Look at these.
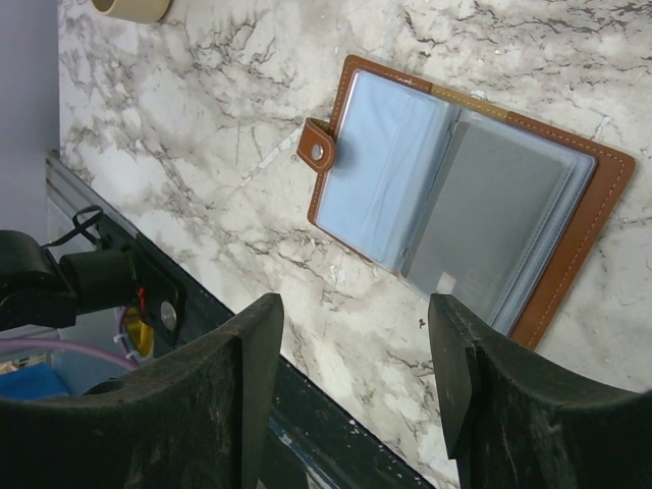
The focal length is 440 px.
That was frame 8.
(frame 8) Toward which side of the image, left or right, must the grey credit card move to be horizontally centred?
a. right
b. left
b.
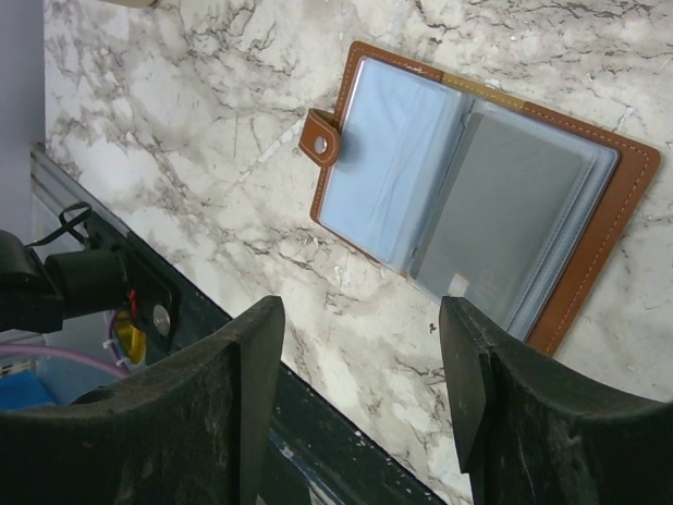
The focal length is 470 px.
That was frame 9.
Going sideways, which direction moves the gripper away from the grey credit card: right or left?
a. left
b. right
a.
